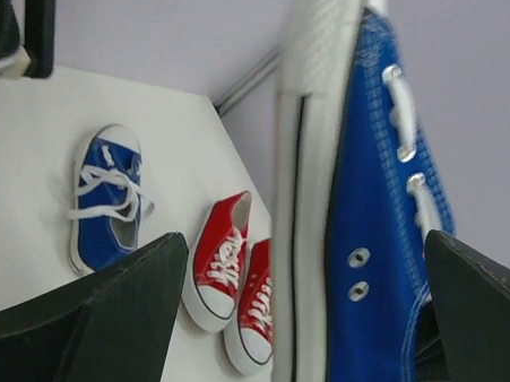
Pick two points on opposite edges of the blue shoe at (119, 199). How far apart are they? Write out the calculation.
Real span ≈ 8.7 cm
Opposite edges: (75, 199), (147, 199)
Span in the image = 147 − 75 = 72 px
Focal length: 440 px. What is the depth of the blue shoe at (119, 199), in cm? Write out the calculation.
Distance = focal length × real span / span in the image = 440 × 8.7 / 72 = 53.2 cm
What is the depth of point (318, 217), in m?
0.183
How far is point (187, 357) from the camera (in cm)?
58.2
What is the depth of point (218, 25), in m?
0.799
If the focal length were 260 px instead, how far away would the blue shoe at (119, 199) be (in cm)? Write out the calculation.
Distance = focal length × real span / span in the image = 260 × 8.7 / 72 = 31.4 cm
